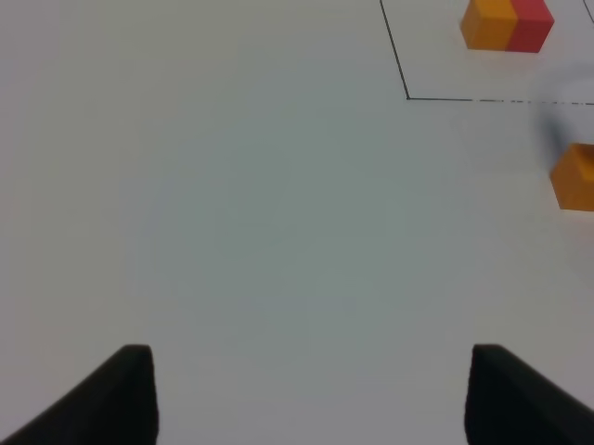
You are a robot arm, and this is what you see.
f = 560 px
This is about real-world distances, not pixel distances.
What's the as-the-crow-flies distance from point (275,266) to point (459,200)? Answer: 166 millimetres
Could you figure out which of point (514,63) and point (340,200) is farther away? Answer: Point (514,63)
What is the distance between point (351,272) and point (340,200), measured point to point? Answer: 67 millimetres
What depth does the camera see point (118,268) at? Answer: 385 millimetres
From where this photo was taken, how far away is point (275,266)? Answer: 400 millimetres
